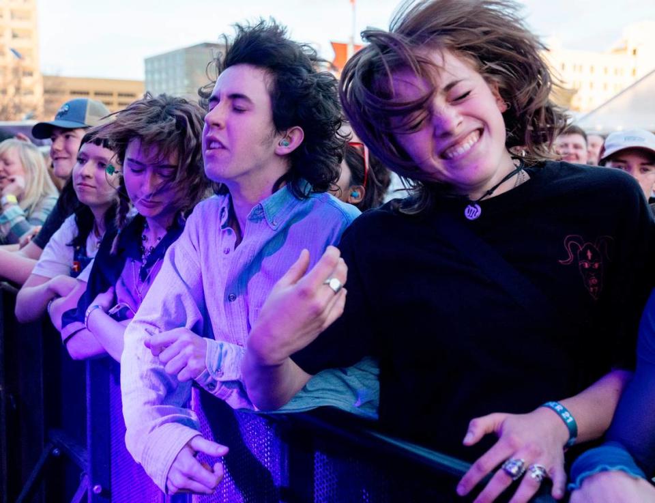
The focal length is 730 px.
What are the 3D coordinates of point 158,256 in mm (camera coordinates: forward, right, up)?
(2611, -603, -17)

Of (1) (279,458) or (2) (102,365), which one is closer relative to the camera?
(1) (279,458)

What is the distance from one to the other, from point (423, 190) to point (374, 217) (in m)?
0.14

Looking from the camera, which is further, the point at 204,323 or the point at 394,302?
the point at 204,323

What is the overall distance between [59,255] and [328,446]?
94.2 inches

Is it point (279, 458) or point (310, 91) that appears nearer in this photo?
point (279, 458)

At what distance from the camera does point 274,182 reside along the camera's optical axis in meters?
2.29

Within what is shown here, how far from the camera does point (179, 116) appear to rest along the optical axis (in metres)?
2.74

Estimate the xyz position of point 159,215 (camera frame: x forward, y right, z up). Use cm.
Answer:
(273, -63, 14)

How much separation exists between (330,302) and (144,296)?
56.7 inches

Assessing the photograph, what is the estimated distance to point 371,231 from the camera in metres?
1.71

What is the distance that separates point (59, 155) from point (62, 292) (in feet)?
6.77

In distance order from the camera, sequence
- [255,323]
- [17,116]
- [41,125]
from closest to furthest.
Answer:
[255,323], [41,125], [17,116]

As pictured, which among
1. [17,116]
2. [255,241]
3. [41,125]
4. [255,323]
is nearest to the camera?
[255,323]

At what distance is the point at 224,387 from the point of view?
1.82m

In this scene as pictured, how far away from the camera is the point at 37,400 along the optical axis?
11.5 ft

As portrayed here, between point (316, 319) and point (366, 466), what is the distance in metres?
0.32

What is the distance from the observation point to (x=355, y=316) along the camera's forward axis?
1659mm

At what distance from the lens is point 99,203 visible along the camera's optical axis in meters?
3.37

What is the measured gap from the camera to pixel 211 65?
2.77 metres

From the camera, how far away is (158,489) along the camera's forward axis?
2322 millimetres

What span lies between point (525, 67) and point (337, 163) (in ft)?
2.59

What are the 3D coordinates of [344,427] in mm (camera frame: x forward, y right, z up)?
(1441, 33, -347)
